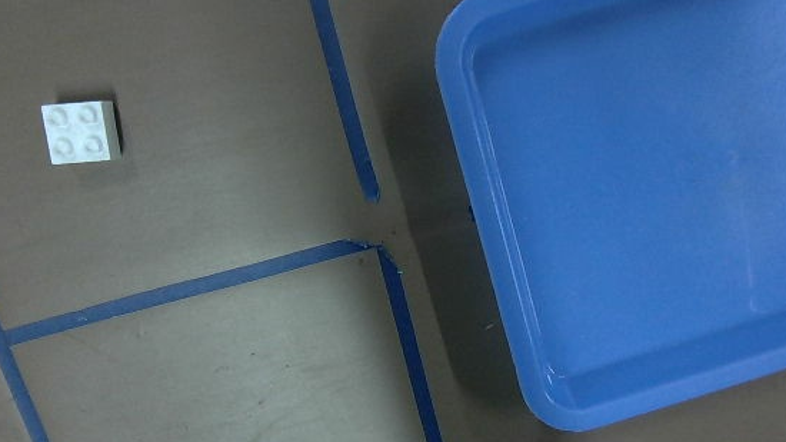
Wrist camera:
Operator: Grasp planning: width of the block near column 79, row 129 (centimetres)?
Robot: Around 3.7 cm
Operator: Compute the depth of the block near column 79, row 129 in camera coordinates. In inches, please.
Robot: Around 14.5 in
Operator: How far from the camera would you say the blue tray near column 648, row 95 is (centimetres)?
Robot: Around 39.6 cm
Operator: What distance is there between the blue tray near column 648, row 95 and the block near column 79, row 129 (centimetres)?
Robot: Around 33.0 cm
